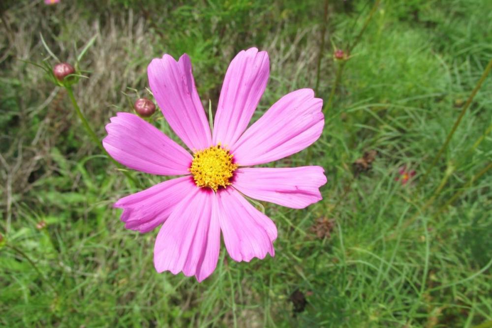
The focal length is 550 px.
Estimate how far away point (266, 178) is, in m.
0.174
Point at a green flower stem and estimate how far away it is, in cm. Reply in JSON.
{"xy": [94, 135], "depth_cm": 17.4}
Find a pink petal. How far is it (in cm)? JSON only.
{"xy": [240, 95], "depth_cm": 17.5}
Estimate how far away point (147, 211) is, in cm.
15.9
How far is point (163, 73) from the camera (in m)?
0.165
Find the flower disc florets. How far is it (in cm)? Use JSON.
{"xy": [213, 167], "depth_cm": 17.6}
